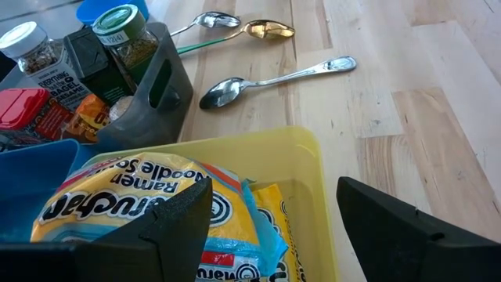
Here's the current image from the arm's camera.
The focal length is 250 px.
Input: Which of the translucent glossy yellow plastic bin seen at 270,156 and the spoon seen at 223,93 is the closer one to the gripper's fingertips?
Output: The translucent glossy yellow plastic bin
Input: Quick one: is the yellow ramen packet seen at 294,271 closer to the lens than the spoon seen at 223,93, or farther?
Output: Closer
Input: Is the gripper located right or left of the yellow ramen packet seen at 294,271 in the camera view?
Output: Left
Input: Based on this camera view, which vertical direction (up or down) moves the gripper toward the yellow ramen packet seen at 294,271?
Output: Down
